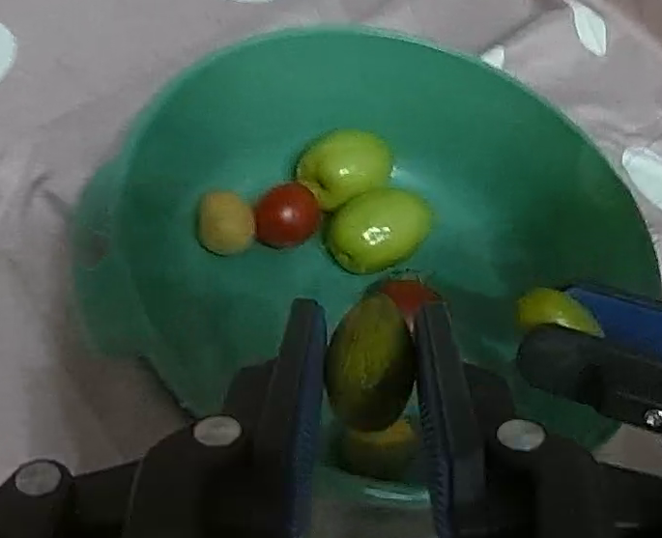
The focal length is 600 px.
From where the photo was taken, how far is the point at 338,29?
249 millimetres

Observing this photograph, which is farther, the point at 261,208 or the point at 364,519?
the point at 261,208

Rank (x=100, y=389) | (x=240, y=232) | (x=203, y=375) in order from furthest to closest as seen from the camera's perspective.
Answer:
(x=240, y=232), (x=203, y=375), (x=100, y=389)

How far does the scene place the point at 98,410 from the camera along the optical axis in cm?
19.1

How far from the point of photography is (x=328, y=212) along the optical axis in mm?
278

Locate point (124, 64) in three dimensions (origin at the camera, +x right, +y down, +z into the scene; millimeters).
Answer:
(-120, -112, 309)

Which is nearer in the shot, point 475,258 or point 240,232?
point 240,232

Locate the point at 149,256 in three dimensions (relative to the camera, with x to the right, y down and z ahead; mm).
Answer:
(-68, -3, 217)

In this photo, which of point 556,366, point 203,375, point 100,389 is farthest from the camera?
point 203,375

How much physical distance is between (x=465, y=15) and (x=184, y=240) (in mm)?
320

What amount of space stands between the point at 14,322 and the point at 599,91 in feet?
1.452

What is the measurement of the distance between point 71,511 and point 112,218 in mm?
116

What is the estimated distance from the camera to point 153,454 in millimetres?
79

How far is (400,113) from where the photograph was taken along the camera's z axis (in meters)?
0.283

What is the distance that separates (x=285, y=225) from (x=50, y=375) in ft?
0.388

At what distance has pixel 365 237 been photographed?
25.3cm

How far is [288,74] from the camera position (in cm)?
25.3

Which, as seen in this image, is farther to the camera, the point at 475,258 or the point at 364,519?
the point at 475,258

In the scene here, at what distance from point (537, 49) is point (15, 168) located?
369 mm

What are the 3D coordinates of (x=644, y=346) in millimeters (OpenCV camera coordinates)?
(86, 24, 149)

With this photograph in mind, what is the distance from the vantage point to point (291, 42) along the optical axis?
0.791ft

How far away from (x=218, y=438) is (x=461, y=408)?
36 mm

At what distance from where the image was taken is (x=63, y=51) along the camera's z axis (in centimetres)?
30.4
